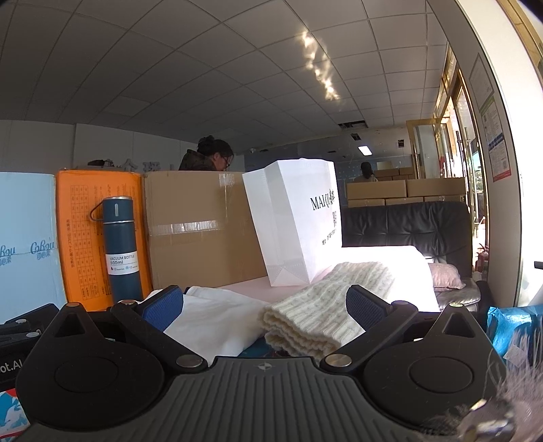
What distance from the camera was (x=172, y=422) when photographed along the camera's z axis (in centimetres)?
3.5

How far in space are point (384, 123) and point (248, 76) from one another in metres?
3.09

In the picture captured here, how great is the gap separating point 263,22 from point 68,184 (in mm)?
2291

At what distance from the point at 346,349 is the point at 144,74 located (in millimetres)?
3234

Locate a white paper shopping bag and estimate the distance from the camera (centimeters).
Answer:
(299,224), 52.1 centimeters

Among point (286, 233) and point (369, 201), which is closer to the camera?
point (286, 233)

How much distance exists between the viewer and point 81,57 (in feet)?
5.35

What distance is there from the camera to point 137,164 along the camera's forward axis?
404.7 cm

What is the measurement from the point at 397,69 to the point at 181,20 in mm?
2607

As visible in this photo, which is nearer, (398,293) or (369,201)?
(398,293)

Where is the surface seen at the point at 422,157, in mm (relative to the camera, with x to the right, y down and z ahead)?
(2704, -1169, 3570)

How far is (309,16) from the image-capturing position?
66.17 inches

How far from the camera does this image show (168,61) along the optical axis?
2206 millimetres

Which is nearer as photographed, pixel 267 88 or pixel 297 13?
pixel 297 13

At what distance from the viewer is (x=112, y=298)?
1.399ft

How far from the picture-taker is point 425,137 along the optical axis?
3.54 metres

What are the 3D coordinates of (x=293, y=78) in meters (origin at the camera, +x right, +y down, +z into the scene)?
(0.393, -1.918, 2.882)

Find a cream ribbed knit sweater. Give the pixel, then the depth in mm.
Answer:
(326,306), 290 mm

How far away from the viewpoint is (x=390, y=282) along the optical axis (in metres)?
0.32
